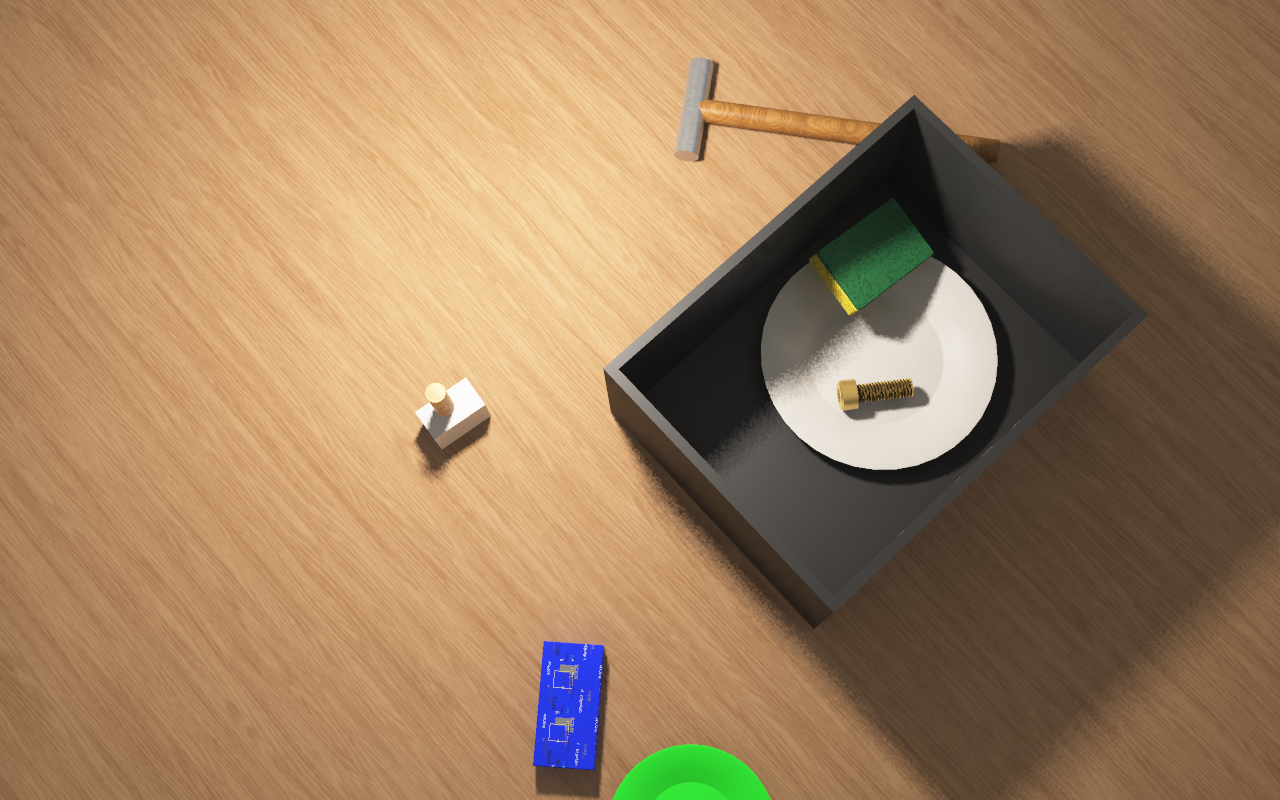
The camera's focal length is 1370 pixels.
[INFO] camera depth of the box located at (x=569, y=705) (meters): 1.32
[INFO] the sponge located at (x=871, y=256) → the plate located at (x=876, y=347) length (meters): 0.10
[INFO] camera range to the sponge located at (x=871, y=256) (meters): 1.38
